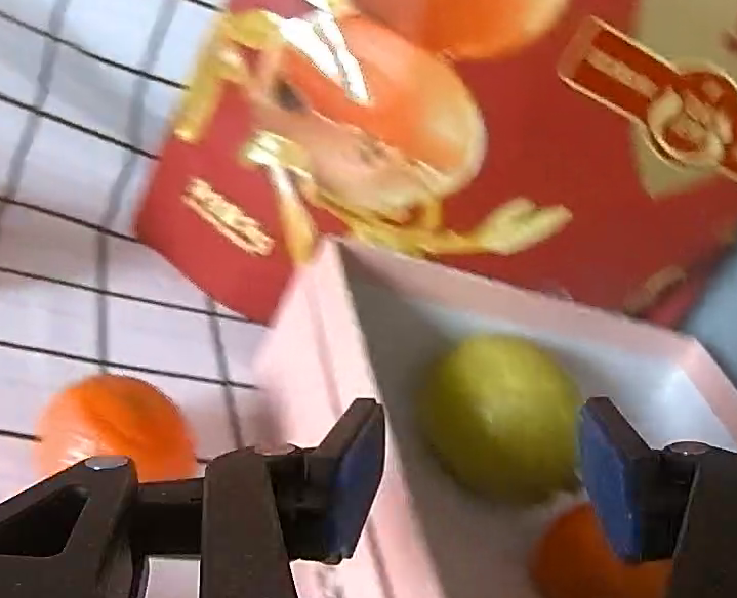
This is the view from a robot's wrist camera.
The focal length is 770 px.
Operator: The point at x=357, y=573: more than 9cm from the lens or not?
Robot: Yes
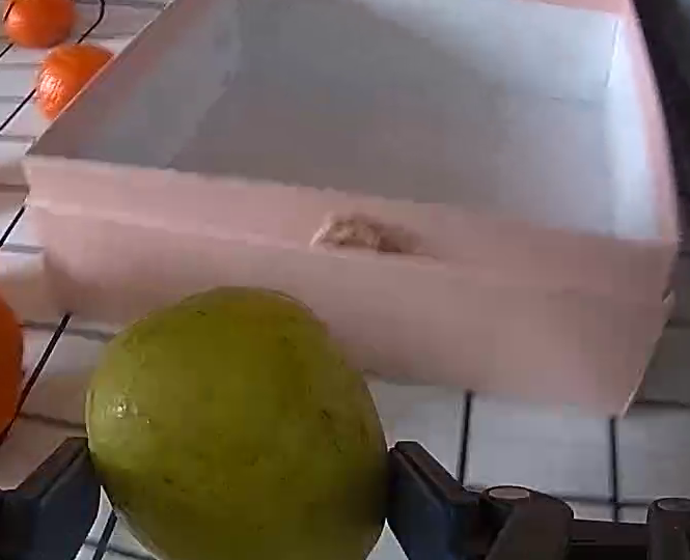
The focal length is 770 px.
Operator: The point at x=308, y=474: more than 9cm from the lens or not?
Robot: Yes
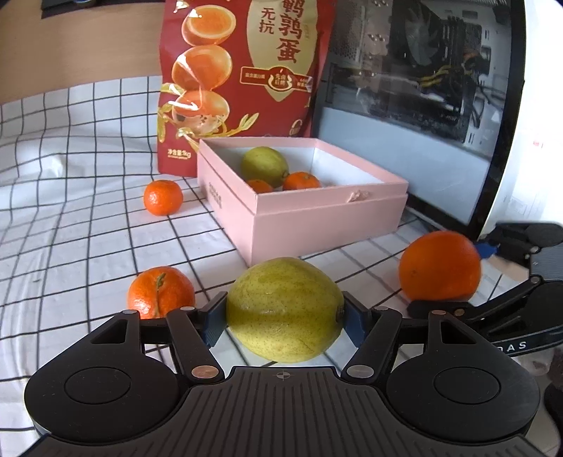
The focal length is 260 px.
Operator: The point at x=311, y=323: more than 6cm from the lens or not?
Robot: Yes
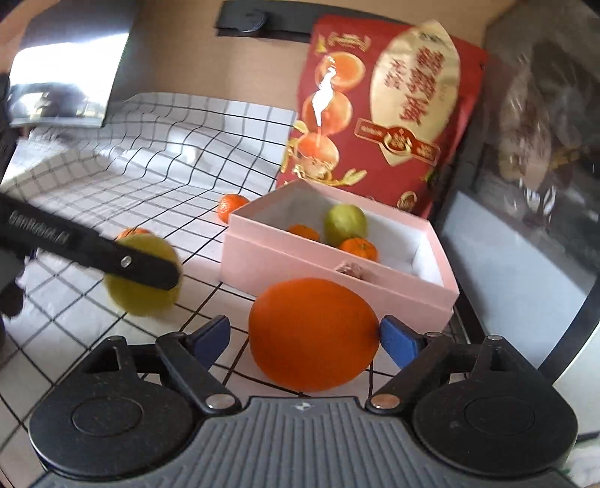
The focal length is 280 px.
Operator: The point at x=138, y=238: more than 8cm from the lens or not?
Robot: Yes
